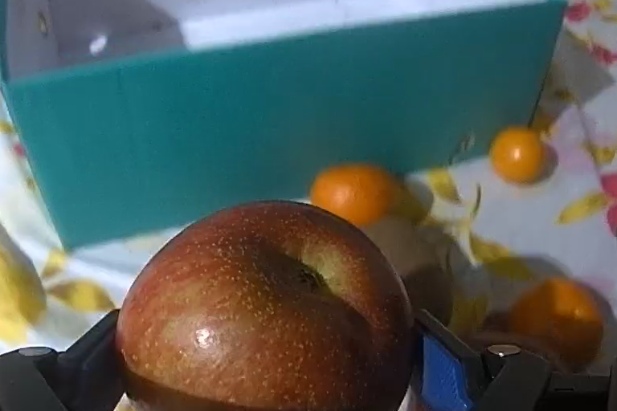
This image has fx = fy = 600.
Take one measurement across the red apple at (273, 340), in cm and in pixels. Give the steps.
True size ≈ 5.9 cm
Endpoints: (122, 367), (413, 316)
Apparent size = √((413 − 122)² + (367 − 316)²) = 295 px
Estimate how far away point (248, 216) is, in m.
0.121
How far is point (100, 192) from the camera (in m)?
0.281
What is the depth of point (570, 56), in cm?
42.8
